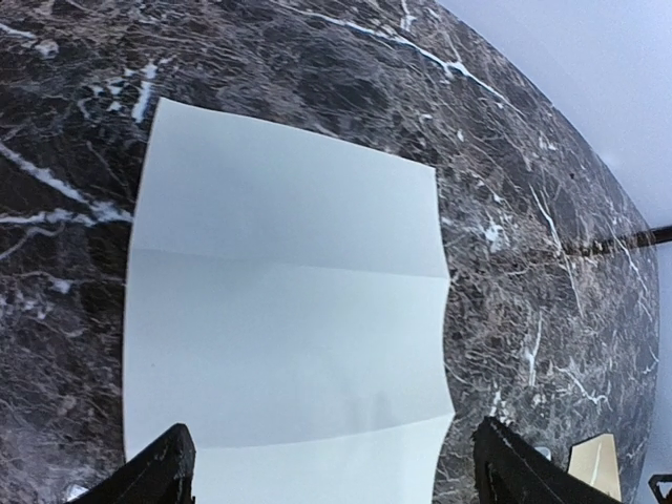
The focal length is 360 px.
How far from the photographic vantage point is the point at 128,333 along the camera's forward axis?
144 millimetres

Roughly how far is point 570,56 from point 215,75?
0.43 m

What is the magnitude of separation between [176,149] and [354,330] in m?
0.14

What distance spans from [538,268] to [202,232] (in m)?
0.29

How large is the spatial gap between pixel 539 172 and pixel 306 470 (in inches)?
13.68

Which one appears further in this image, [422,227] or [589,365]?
[589,365]

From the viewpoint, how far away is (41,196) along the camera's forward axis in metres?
0.13

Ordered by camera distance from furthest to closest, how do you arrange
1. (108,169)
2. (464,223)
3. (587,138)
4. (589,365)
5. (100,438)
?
(587,138)
(589,365)
(464,223)
(108,169)
(100,438)

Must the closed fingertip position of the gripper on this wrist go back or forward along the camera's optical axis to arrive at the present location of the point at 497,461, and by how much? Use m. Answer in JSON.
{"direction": "back", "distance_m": 0.018}

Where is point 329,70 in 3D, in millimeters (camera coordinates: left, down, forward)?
(-1, -122, 220)

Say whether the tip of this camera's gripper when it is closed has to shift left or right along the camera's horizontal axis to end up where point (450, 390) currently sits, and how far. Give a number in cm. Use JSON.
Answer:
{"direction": "right", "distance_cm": 8.2}

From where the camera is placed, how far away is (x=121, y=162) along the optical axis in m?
0.15

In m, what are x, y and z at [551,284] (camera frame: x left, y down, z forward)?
(-0.221, 0.030, 0.307)

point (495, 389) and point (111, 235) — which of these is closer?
point (111, 235)

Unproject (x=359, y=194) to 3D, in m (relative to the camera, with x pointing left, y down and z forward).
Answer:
(-0.019, -0.035, 0.213)

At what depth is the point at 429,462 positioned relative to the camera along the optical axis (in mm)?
207

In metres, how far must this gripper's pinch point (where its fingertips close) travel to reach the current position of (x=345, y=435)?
0.10

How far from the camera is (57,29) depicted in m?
0.14

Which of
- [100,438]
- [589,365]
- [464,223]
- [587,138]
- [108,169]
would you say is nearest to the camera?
[100,438]

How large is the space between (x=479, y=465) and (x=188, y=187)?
16.7cm

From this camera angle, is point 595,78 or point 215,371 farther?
point 595,78

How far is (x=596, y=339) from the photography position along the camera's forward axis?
352 mm

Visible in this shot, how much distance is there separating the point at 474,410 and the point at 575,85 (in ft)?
1.45

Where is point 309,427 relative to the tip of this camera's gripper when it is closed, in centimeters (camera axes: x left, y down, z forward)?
(1.2, 3.8, 8.3)

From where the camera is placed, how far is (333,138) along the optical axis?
0.695 ft

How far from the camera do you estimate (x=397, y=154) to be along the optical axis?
0.23 metres

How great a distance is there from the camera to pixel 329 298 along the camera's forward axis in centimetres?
19.3
